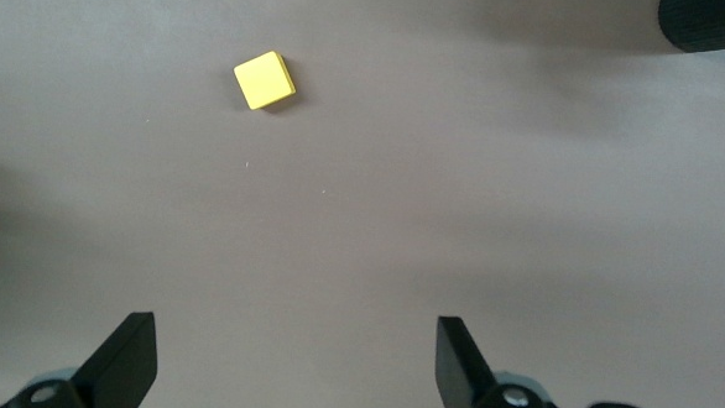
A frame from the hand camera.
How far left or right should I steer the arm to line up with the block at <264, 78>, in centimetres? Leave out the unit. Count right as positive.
-5.9
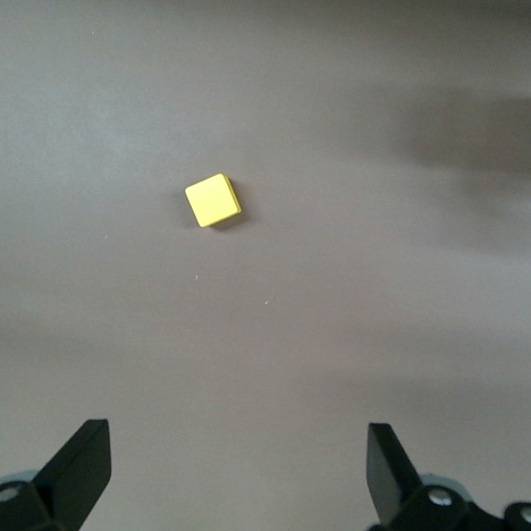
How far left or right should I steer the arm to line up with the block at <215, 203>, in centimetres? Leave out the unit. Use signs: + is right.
-5.2
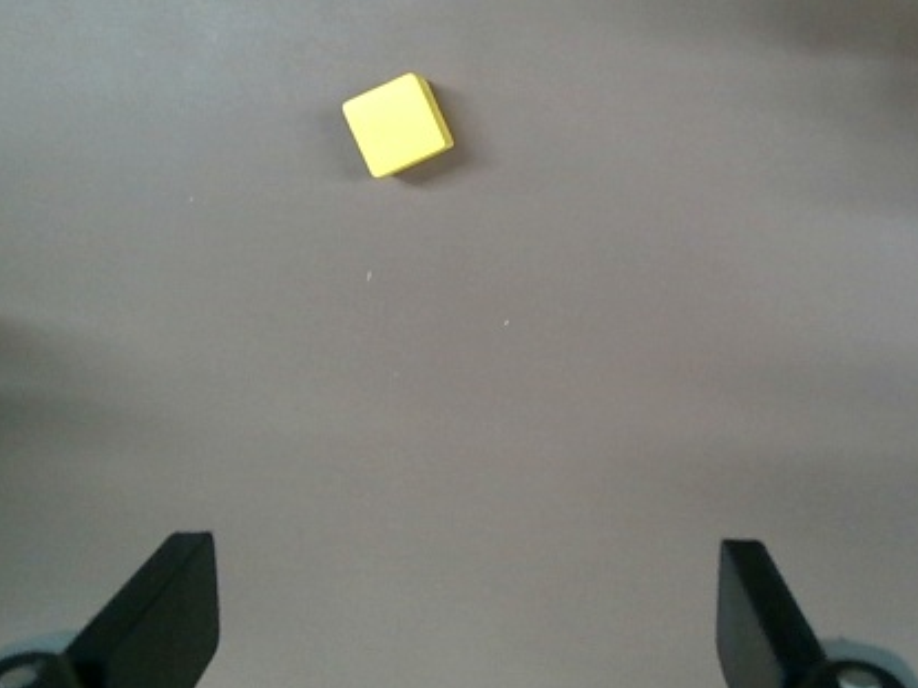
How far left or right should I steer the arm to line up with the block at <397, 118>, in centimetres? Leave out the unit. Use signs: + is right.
-6.7
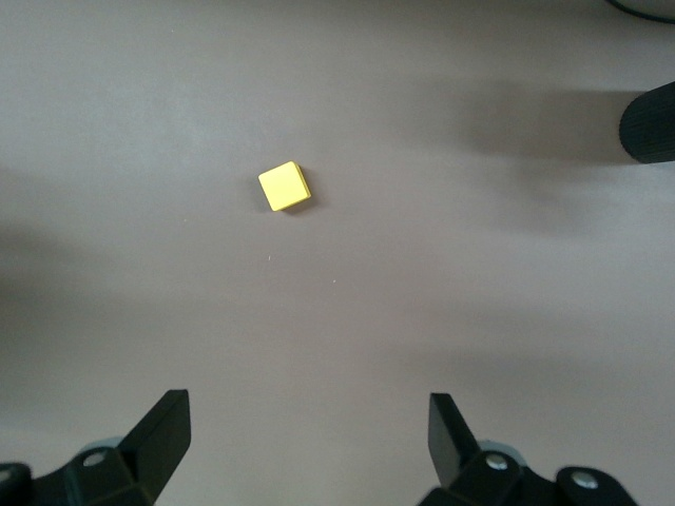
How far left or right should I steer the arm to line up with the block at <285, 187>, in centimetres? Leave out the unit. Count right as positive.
-5.5
